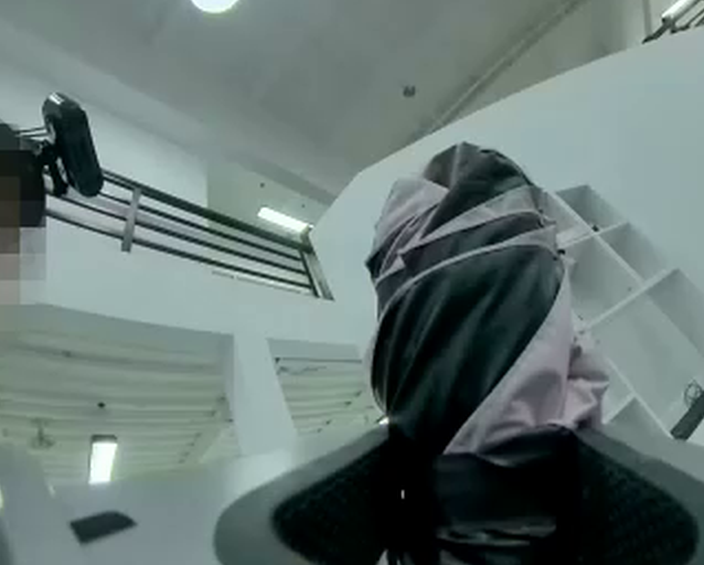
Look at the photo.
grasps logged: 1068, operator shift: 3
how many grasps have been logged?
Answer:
1068 grasps have been logged.
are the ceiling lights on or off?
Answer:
The ceiling lights are on.
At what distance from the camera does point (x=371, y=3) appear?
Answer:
Approximately 3.35 m.
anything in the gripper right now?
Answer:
Yes, it has a wrapped bundle of black and pale pink fabric that looks like a folded umbrella.
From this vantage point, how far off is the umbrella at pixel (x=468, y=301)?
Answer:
That's 0.09 m.
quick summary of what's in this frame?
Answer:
A wrapped black and pale pink fabric bundle, likely a folded umbrella, is between the gripper's fingers in a white room with a railing up on the left and white shelving on the right.
